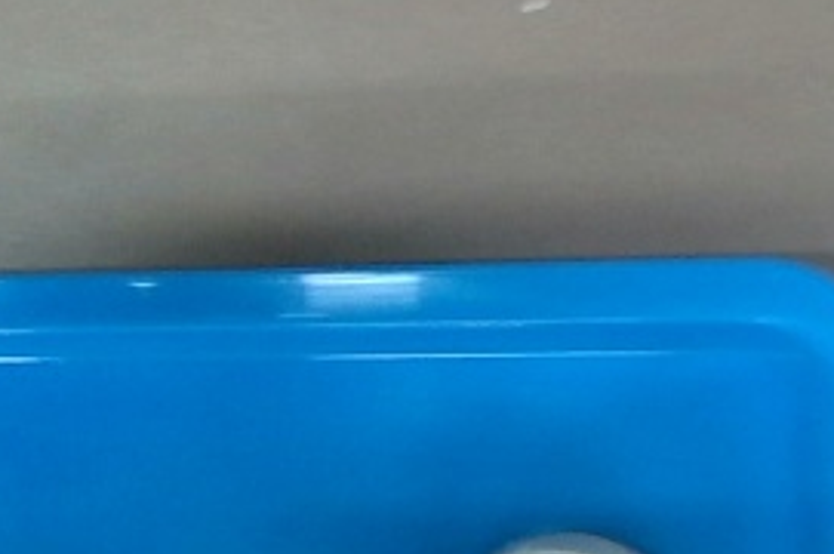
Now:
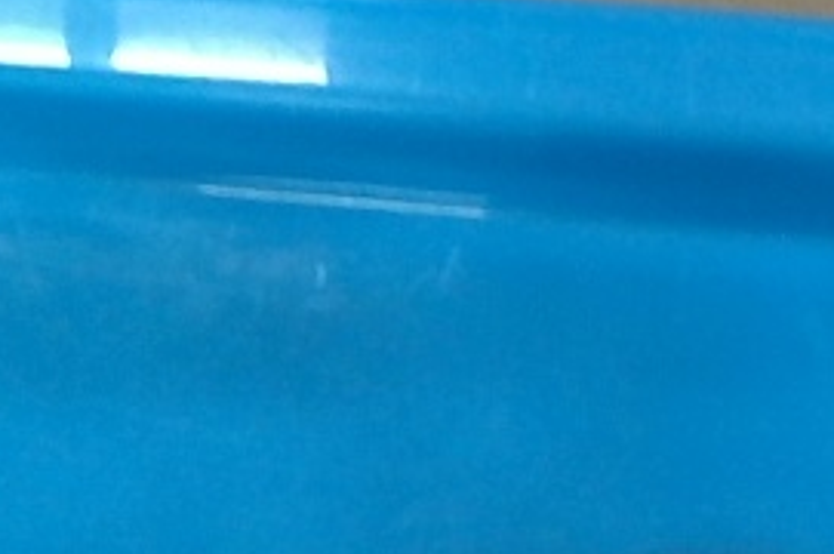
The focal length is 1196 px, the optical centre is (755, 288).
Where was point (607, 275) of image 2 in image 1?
[510, 378]
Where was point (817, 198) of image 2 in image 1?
[599, 335]
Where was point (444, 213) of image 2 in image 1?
[423, 355]
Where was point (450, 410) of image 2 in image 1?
[439, 457]
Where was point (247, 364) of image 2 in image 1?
[333, 443]
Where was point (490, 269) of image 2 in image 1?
[450, 381]
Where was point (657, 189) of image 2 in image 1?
[522, 337]
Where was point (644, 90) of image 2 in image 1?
[494, 303]
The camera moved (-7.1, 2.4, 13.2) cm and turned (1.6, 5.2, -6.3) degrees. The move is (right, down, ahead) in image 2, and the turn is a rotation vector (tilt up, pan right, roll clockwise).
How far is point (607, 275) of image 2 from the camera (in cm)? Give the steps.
Same point in image 1: (510, 378)
Lens distortion: small
With the camera's turn undone = (510, 378) rotated by (-1.6, -5.2, 6.3) degrees = (383, 380)
Parallax in x = 383 - 607 = -224 px
Pixels from centre = 383 - 755 = -372 px
Depth = (focal length * move right - pixels from centre * move ahead) / parallax = (1196 * (-7.1) - (-372) * 13.2) / (-224) = (-8491.6 - (-4910.4)) / (-224) = -3581.2 / (-224) = 16.0 cm
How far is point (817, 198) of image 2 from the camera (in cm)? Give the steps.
Same point in image 1: (599, 335)
Lens distortion: small
With the camera's turn undone = (599, 335) rotated by (-1.6, -5.2, 6.3) degrees = (481, 346)
Parallax in x = 481 - 817 = -336 px
Pixels from centre = 481 - 755 = -274 px
Depth = (focal length * move right - pixels from centre * move ahead) / parallax = (1196 * (-7.1) - (-274) * 13.2) / (-336) = (-8491.6 - (-3616.8)) / (-336) = -4874.8 / (-336) = 14.5 cm
